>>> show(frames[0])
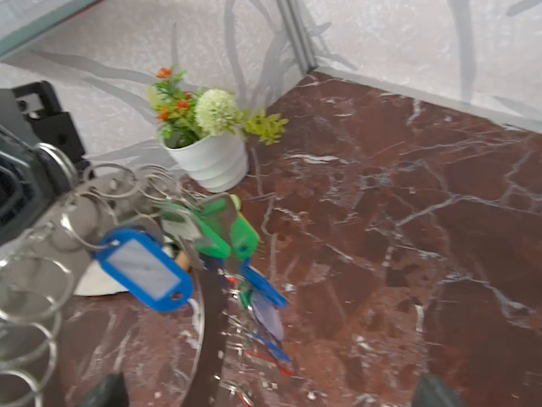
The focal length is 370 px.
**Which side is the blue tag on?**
Left

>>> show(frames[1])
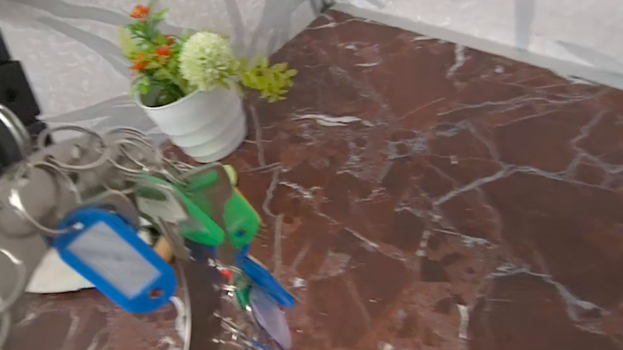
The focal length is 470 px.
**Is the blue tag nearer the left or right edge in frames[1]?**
Left

